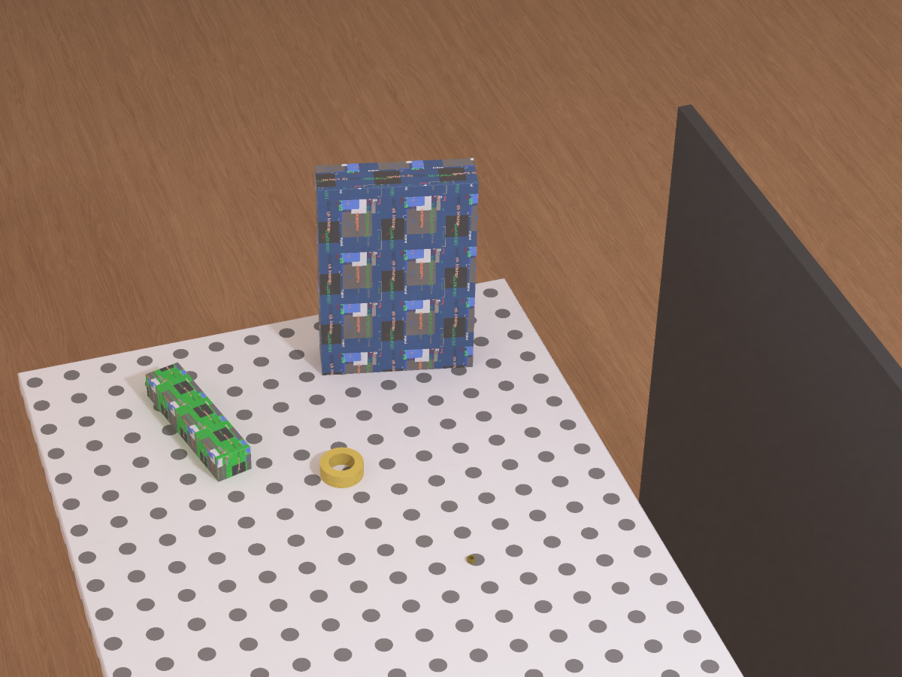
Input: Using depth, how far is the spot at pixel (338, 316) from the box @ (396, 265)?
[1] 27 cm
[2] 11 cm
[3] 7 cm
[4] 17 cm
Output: 2
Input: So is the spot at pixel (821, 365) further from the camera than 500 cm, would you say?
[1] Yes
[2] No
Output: 2
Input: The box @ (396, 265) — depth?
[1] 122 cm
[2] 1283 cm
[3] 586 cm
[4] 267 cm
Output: 4
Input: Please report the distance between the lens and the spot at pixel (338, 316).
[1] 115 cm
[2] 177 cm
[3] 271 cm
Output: 3
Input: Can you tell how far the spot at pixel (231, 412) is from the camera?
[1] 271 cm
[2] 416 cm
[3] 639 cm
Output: 1
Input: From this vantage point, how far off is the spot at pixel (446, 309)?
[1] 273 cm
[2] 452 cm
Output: 1
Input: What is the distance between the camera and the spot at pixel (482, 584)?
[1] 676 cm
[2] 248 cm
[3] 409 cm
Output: 2
